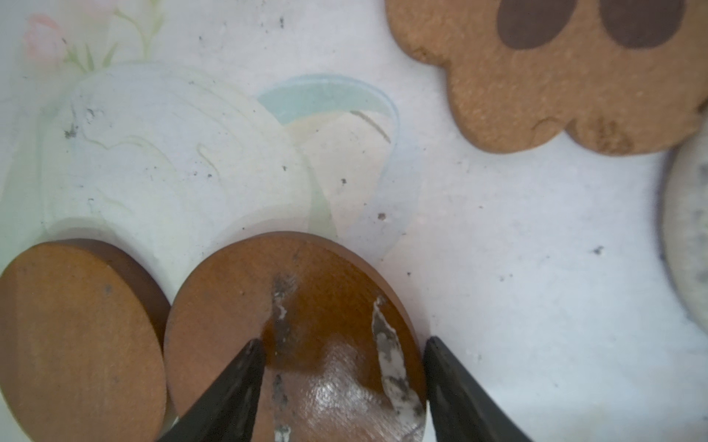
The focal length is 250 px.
Is pixel x=526, y=196 less than 20 centimeters away from where the picture was taken? Reply YES or NO.
YES

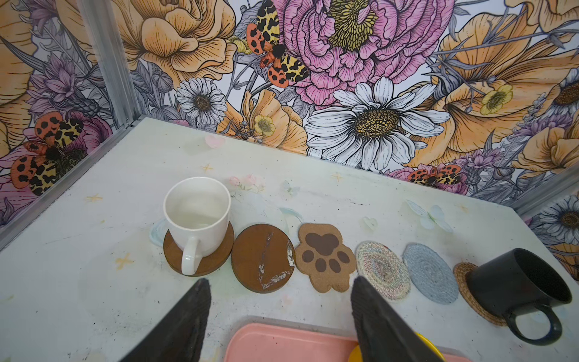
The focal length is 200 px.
Is pixel x=298, y=112 less than 21 centimeters away from where the picture was taken? Reply YES or NO.
NO

